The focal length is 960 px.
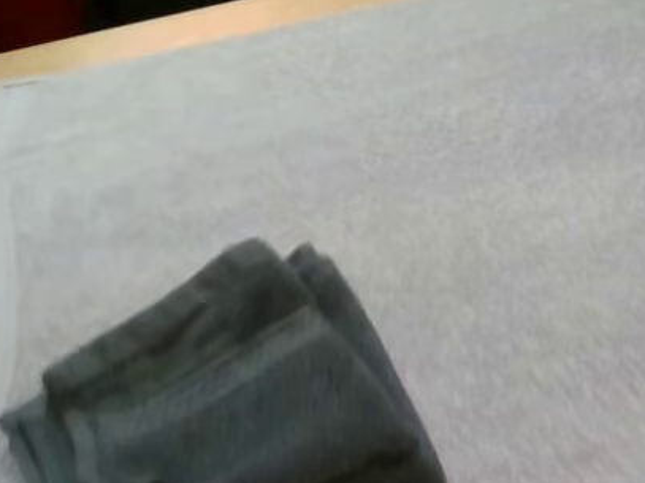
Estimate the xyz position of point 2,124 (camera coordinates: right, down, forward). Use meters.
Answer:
(-0.231, -0.084, 0.724)

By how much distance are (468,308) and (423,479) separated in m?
0.132

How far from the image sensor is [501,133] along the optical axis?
2.017 ft

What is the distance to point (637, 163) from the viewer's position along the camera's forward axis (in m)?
0.569

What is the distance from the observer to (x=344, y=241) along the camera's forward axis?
0.566m

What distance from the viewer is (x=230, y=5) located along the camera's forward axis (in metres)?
0.799

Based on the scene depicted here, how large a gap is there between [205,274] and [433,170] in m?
0.189

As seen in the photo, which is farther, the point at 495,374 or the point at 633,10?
the point at 633,10

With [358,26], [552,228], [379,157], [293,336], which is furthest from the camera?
[358,26]

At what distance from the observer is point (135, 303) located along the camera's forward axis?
21.99 inches

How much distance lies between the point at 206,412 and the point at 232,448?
30 millimetres

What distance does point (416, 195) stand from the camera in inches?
23.05

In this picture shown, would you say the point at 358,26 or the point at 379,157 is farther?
the point at 358,26

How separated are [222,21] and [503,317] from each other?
0.395m

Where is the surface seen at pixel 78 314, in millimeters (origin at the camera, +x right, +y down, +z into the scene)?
(-139, 42, 560)

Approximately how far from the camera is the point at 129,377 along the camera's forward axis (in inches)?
17.87

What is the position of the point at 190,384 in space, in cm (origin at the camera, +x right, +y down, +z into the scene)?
(-6.0, 6.5, 44.4)

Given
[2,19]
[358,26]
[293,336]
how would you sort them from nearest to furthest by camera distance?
1. [293,336]
2. [358,26]
3. [2,19]

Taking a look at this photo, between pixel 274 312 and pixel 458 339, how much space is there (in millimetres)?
102

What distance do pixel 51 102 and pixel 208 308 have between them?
338 millimetres

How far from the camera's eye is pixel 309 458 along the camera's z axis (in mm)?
387

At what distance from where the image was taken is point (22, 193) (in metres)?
0.657
